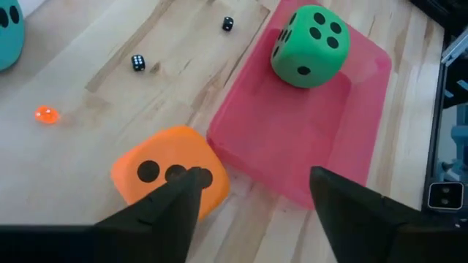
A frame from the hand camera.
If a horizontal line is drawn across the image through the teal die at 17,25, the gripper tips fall below it.
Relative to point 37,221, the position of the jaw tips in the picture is higher.
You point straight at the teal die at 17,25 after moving 234 mm left and 78 mm up.
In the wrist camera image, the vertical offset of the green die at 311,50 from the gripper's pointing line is 53 mm up.
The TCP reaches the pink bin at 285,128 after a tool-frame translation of 58 mm right, 51 mm down and 217 mm forward.
